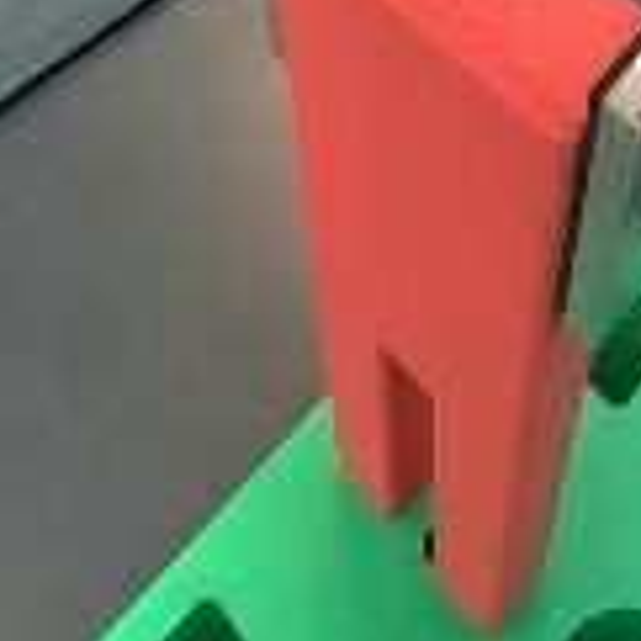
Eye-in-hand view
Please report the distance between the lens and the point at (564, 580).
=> approx. 23.6cm
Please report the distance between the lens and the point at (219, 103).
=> approx. 39.9cm
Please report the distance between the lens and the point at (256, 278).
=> approx. 35.4cm
